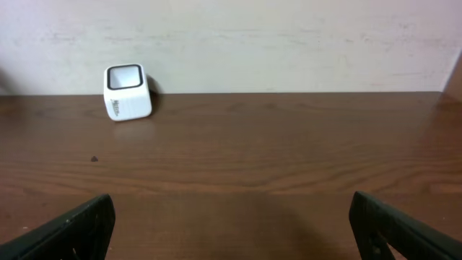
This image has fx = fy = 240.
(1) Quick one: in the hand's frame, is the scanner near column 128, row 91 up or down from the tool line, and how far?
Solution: Down by 0.057m
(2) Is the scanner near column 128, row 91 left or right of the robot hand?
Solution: Left
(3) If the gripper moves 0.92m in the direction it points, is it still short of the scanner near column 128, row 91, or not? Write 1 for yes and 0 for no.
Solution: 0
